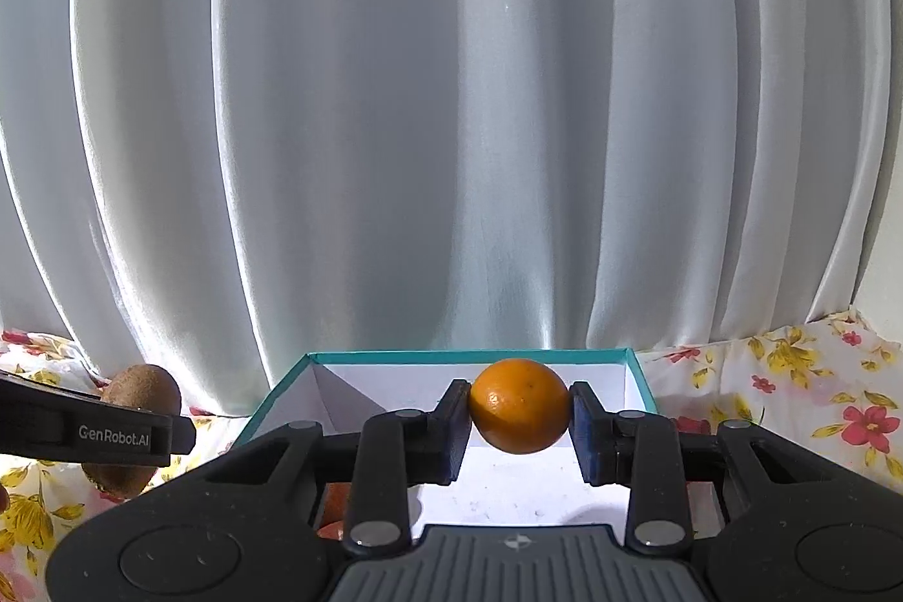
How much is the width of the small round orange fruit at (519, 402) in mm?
27 millimetres
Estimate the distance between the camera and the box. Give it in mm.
418 millimetres
